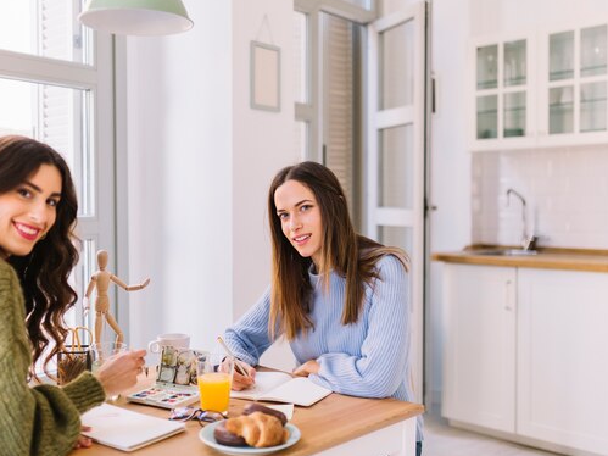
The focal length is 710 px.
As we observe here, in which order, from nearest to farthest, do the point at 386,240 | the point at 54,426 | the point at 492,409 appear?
the point at 54,426 → the point at 492,409 → the point at 386,240

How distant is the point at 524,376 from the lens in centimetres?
345

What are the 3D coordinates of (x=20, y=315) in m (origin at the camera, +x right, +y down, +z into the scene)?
(-0.49, 0.15, 1.20)

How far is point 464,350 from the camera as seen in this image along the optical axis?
12.0 feet

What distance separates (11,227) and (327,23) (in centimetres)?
327

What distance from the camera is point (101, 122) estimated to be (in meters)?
3.12

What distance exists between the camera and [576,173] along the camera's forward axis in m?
3.83

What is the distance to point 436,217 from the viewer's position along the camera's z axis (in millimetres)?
4278

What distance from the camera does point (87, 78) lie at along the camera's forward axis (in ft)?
9.96

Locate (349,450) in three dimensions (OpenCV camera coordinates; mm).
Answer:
(90, 443, 1414)

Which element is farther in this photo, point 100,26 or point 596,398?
point 596,398

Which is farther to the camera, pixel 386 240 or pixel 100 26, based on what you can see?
pixel 386 240

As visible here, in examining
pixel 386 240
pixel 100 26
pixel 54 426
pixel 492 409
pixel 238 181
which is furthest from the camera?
pixel 386 240

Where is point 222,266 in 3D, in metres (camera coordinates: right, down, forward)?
(-0.35, 0.17, 3.04)

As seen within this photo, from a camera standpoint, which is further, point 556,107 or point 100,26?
point 556,107

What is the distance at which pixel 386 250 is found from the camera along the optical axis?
6.38 ft

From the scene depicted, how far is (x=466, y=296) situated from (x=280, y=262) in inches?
73.7

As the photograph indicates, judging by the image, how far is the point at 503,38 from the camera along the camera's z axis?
3722 millimetres

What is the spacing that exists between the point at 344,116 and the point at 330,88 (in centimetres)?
22

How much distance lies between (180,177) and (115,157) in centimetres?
31

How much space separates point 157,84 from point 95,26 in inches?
47.6

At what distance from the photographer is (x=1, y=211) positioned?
1.35m

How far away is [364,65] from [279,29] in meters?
1.31
